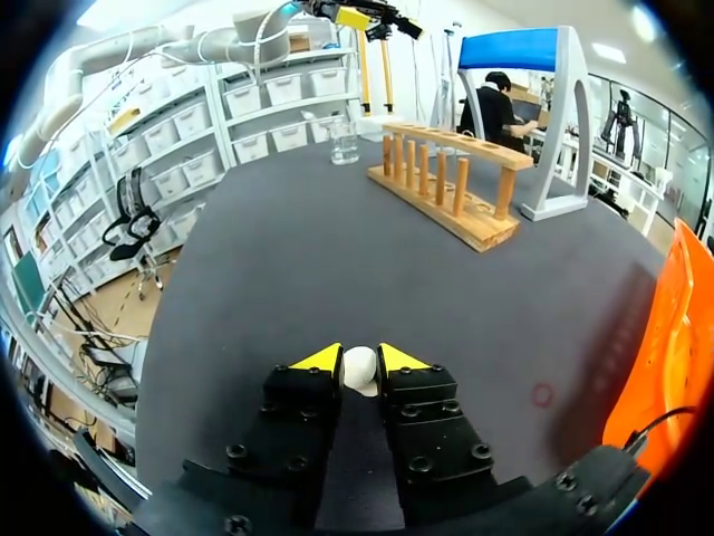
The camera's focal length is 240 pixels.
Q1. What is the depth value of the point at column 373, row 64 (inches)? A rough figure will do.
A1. about 71 inches

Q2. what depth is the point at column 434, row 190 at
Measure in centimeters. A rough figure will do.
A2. about 28 centimeters

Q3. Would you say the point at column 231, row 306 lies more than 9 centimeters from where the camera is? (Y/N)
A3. Y

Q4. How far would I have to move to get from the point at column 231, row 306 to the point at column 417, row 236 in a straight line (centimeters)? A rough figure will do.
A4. about 19 centimeters

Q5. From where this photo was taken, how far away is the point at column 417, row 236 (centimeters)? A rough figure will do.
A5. about 23 centimeters

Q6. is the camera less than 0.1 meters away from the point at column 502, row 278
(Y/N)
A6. N

